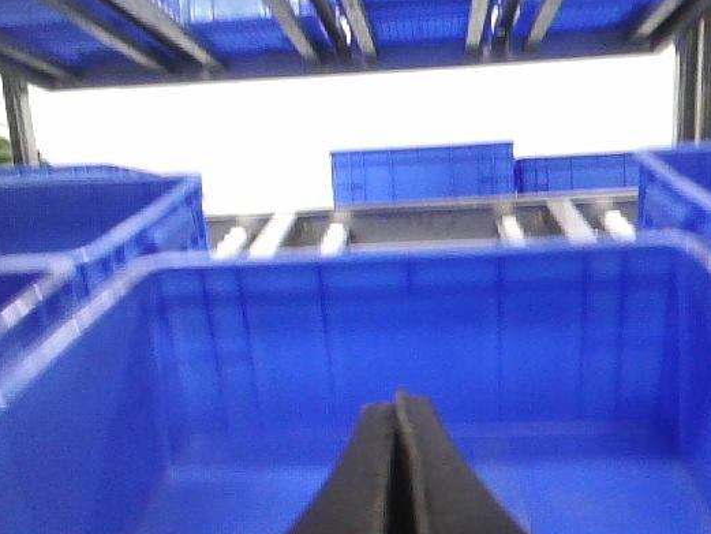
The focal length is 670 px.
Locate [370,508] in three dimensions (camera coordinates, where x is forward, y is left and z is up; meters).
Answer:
(0.080, -0.002, -0.029)

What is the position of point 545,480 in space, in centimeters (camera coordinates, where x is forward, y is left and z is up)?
(48.2, -13.8, -15.5)

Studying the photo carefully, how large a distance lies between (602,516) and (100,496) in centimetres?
32.8

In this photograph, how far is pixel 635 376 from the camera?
0.512m

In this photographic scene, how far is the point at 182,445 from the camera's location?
55.7 centimetres

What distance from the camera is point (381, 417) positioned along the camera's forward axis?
0.105m

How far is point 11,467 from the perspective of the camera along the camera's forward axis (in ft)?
1.158

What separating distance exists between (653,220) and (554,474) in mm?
330

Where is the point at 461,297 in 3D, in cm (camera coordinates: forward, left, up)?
(50.8, -8.2, -2.3)

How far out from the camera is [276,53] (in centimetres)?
199.3

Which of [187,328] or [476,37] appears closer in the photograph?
[187,328]

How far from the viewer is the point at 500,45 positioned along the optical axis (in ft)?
6.152

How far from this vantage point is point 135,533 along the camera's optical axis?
0.476 m

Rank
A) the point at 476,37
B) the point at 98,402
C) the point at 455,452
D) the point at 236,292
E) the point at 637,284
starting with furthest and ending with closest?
the point at 476,37, the point at 236,292, the point at 637,284, the point at 98,402, the point at 455,452

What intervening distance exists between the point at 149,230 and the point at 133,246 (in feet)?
0.119

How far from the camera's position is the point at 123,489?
18.41 inches

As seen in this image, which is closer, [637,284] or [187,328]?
[637,284]

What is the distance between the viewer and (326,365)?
539 millimetres

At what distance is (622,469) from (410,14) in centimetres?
142.4

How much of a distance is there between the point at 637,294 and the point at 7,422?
41.6cm

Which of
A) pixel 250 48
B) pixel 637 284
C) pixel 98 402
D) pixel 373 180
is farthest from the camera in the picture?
pixel 250 48

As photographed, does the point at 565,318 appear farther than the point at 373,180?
No

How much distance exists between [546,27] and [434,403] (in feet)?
4.614
